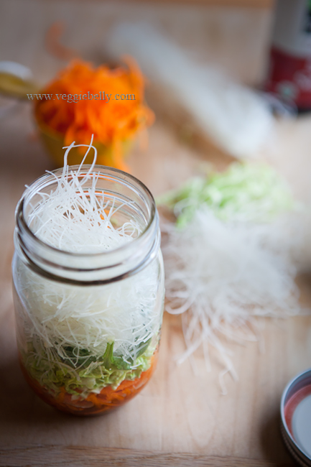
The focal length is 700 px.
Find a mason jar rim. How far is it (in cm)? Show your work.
Location: (82, 256)
Edges: (18, 235), (157, 225)
Span in pixels = √((157 - 18)² + (235 - 225)²) = 139 px
Physical span ≈ 6.9 cm
Distance = focal length × physical span / span in pixels = 700 × 6.9 / 139 = 34.7 cm
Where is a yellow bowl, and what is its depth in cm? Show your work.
Location: (75, 154)
Edges: (43, 143), (125, 164)
Span in pixels = √((125 - 43)² + (164 - 143)²) = 85 px
Physical span ≈ 6.2 cm
Distance = focal length × physical span / span in pixels = 700 × 6.2 / 85 = 51.1 cm
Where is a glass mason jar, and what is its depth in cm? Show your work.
Location: (88, 301)
Edges: (82, 413), (99, 167)
Span in pixels = √((99 - 82)² + (413 - 167)²) = 247 px
Physical span ≈ 12.8 cm
Distance = focal length × physical span / span in pixels = 700 × 12.8 / 247 = 36.3 cm
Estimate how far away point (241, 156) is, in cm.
57.6
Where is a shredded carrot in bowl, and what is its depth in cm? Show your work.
Location: (95, 111)
Edges: (34, 105), (152, 113)
Span in pixels = √((152 - 34)² + (113 - 105)²) = 118 px
Physical span ≈ 8.7 cm
Distance = focal length × physical span / span in pixels = 700 × 8.7 / 118 = 51.6 cm
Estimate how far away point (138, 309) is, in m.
0.37
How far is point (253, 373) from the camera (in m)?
0.43
